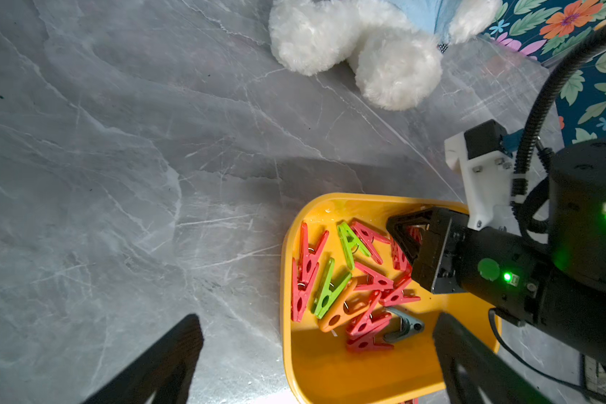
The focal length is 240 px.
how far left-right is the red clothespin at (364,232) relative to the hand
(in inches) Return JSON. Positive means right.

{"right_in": 1.9}

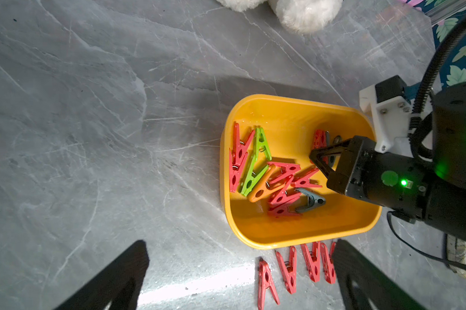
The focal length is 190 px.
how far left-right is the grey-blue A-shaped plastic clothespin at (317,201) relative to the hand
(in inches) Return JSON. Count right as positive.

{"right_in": 4.5}

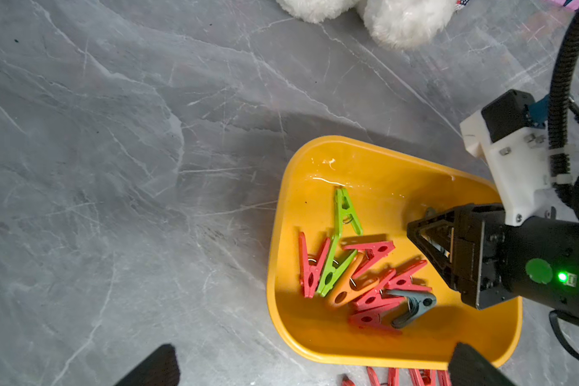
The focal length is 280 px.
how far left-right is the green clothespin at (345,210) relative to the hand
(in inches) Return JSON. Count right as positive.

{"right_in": 1.0}

